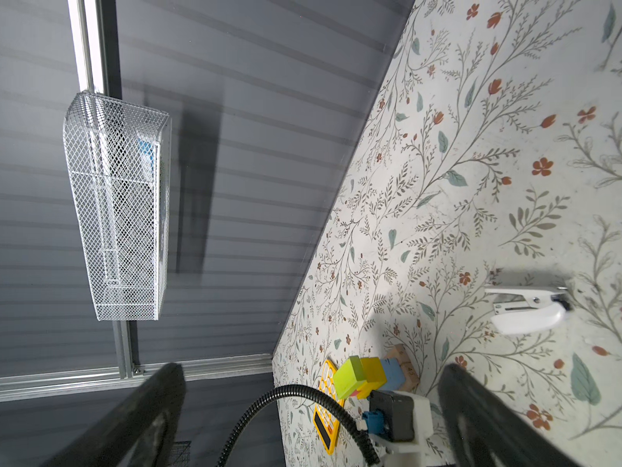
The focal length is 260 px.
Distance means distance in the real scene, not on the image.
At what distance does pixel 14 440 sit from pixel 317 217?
3.054 ft

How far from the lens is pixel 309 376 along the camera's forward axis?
665 millimetres

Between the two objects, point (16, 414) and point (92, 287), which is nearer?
point (92, 287)

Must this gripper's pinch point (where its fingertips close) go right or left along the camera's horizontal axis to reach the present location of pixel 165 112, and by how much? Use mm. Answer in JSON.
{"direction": "left", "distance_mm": 229}

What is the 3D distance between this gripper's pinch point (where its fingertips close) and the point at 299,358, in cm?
69.5

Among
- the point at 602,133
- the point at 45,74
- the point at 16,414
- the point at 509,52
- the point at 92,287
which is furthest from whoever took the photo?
the point at 16,414

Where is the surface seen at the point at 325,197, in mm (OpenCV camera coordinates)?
(36, -85, 646)

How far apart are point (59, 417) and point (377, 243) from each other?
0.960 metres

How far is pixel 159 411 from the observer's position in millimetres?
79

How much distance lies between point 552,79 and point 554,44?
3.1cm

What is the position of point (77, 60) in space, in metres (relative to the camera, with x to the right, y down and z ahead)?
(-0.323, -0.226, 0.358)

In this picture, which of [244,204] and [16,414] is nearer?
[244,204]

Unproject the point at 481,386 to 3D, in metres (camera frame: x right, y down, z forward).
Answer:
(0.052, 0.044, 0.081)

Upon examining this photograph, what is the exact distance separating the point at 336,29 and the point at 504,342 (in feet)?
1.586

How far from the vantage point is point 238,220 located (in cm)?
61.8

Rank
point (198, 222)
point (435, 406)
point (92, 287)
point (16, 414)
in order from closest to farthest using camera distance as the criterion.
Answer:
point (435, 406)
point (92, 287)
point (198, 222)
point (16, 414)

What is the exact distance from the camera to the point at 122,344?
2.422 feet

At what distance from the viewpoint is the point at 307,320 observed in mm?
705

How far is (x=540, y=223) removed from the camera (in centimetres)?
23.8

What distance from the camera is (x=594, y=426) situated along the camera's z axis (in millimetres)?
199

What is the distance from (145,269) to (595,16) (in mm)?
682

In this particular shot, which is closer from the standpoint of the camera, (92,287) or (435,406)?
(435,406)

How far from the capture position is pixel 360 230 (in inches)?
19.94

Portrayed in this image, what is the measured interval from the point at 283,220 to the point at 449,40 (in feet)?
1.486

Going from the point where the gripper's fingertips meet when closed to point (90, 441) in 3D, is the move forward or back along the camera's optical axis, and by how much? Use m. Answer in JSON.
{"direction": "back", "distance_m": 0.035}

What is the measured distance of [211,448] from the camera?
788 millimetres

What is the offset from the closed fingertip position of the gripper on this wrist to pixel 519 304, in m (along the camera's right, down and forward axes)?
(0.185, 0.011, 0.136)
